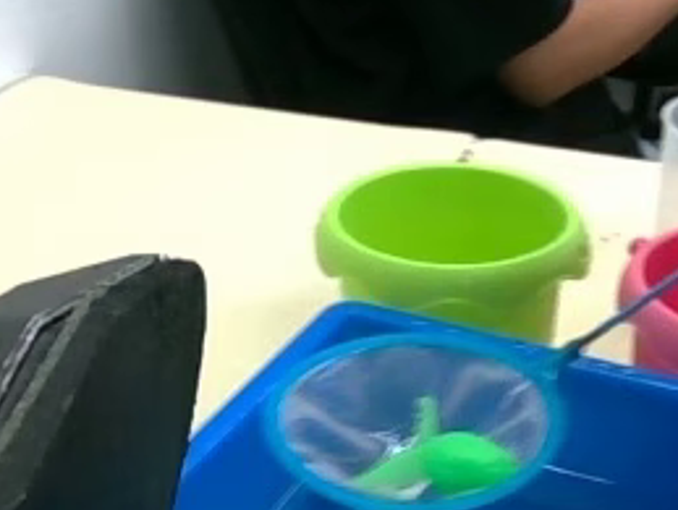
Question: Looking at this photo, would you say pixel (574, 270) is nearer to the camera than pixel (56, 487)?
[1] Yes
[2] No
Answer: 2

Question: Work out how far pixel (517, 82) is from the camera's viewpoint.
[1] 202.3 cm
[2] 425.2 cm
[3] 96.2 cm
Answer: 3

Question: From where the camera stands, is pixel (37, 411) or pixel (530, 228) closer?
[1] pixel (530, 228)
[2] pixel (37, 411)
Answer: 2

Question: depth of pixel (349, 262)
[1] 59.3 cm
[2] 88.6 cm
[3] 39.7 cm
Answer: 3

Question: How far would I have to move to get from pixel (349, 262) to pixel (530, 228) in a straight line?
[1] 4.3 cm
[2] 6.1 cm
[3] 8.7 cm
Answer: 3

